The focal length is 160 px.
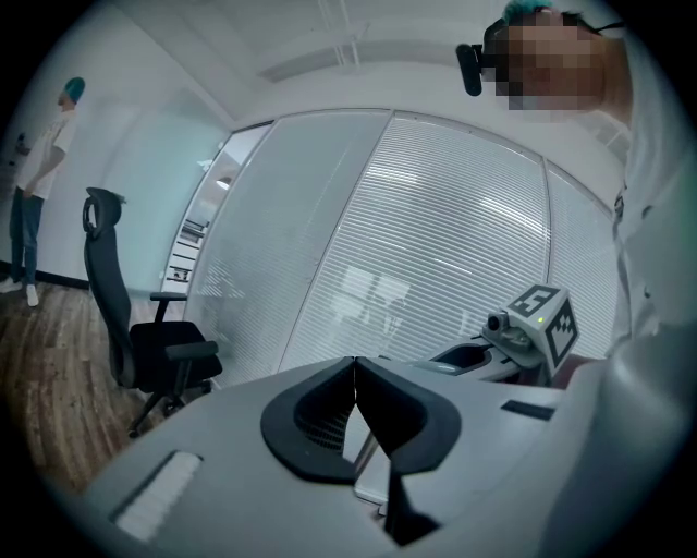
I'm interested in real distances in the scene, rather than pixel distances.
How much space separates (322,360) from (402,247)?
646 mm

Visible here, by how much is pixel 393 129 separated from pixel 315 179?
0.63 m

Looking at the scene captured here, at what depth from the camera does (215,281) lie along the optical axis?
102.5 centimetres

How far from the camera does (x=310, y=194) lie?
90.9 centimetres

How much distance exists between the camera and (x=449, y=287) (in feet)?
2.12

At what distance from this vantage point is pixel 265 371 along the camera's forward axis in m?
0.81

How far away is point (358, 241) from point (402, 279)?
0.28 m

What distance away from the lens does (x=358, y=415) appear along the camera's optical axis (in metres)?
0.60

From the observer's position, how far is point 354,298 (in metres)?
0.74

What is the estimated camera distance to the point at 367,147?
0.87 m

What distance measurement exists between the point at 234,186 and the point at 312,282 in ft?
3.93

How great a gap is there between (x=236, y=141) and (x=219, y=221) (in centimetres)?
144.6

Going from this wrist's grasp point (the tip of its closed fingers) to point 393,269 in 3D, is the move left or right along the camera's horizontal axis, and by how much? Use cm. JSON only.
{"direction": "right", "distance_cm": 18.7}

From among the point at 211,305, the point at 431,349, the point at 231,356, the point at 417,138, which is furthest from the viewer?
the point at 211,305

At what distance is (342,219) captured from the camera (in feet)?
2.71

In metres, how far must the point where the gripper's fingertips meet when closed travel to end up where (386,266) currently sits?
0.65

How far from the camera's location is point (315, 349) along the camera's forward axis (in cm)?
74.9

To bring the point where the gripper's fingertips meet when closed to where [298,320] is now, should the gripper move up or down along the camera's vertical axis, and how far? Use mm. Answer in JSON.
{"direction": "down", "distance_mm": 168}

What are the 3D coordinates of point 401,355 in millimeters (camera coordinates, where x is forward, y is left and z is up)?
(648, -220, -338)

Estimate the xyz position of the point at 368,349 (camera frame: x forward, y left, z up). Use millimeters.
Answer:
(688, -83, -319)

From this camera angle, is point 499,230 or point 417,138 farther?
point 417,138

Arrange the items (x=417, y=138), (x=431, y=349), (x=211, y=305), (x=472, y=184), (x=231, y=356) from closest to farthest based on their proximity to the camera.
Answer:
(x=431, y=349), (x=472, y=184), (x=417, y=138), (x=231, y=356), (x=211, y=305)

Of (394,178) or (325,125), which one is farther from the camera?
(325,125)

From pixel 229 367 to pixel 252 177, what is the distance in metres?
1.45

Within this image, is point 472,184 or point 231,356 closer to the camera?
point 472,184

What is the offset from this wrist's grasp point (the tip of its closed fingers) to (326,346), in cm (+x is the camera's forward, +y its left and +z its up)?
(62.8, 12.0, -27.3)

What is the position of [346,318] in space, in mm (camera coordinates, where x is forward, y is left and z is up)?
(736, 14, -190)
